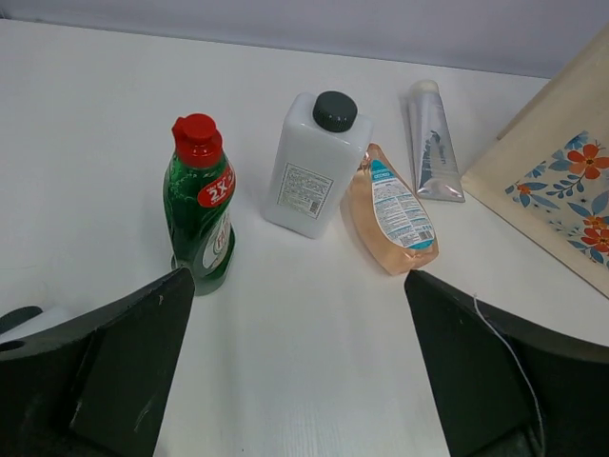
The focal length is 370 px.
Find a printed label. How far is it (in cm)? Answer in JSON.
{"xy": [404, 224], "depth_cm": 41.9}
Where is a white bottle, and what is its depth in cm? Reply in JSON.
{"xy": [324, 142], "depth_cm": 30.8}
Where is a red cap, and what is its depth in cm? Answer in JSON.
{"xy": [197, 137], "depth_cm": 22.6}
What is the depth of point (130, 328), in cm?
9.6
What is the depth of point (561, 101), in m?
0.41
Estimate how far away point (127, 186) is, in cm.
42.4
